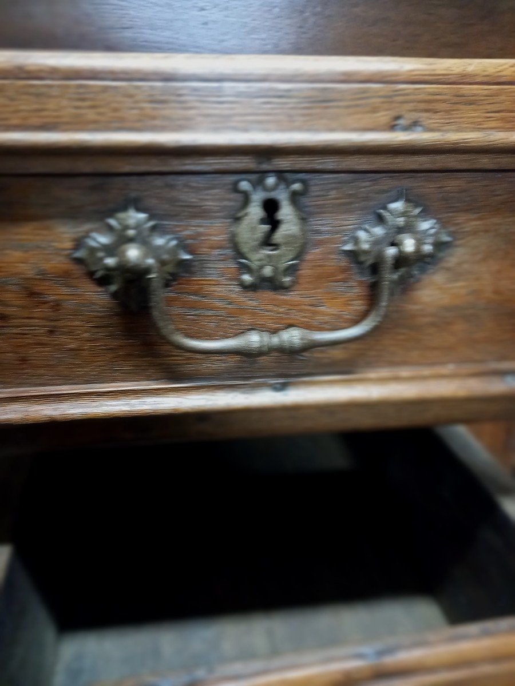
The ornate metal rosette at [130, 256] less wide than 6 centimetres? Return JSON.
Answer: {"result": true}
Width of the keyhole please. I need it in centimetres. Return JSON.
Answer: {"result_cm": 0.6}
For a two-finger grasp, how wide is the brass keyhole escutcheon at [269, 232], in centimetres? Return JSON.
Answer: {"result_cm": 2.6}
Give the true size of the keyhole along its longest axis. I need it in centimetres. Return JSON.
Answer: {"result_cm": 1.9}
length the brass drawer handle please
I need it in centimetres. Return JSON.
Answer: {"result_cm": 12.4}
